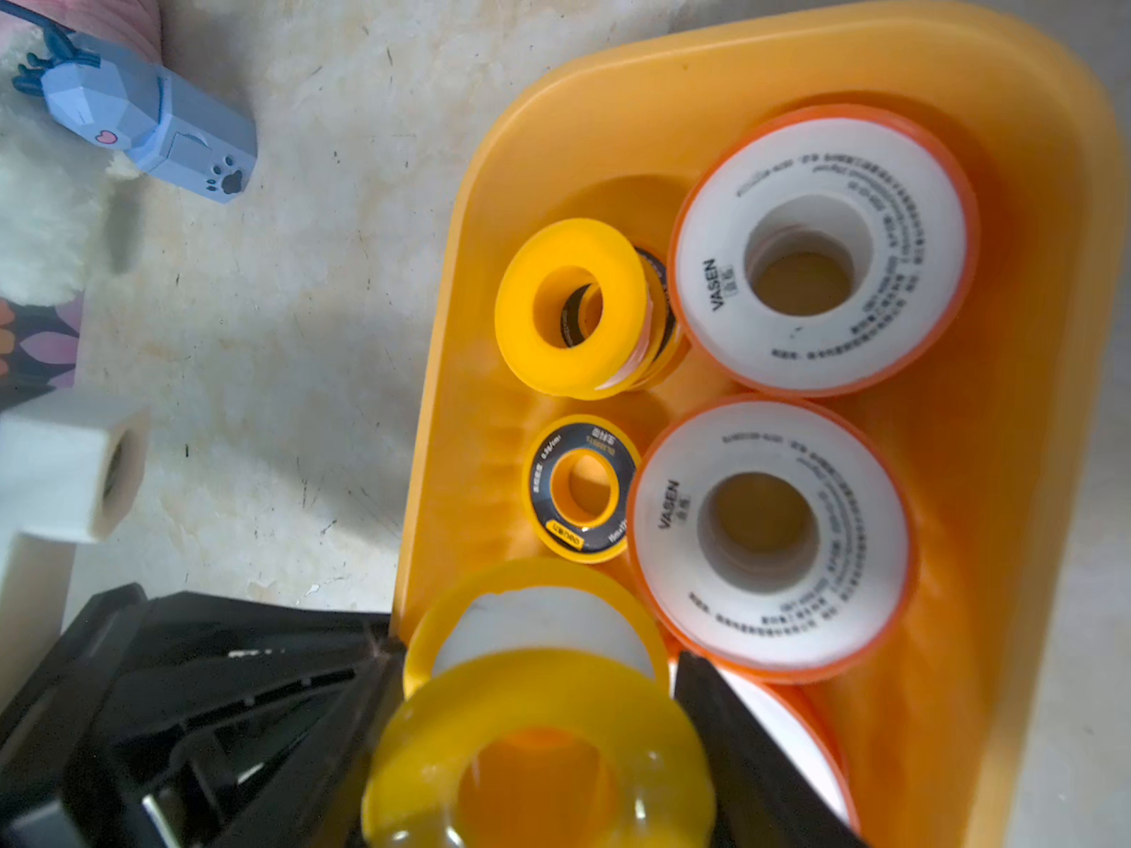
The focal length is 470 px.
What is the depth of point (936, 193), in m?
0.114
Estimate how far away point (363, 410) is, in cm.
27.1
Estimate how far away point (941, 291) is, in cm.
11.4
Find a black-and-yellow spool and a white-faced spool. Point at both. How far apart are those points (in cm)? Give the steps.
Black-and-yellow spool: at (582, 466), depth: about 19.1 cm
White-faced spool: at (826, 234), depth: about 13.9 cm
Difference across the image: about 9.4 cm
Depth difference = 19.1 - 13.9 = 5.2 cm
Straight-line distance = sqrt(difference across the image^2 + depth difference^2) = sqrt(9.4^2 + 5.2^2) = 10.7 cm
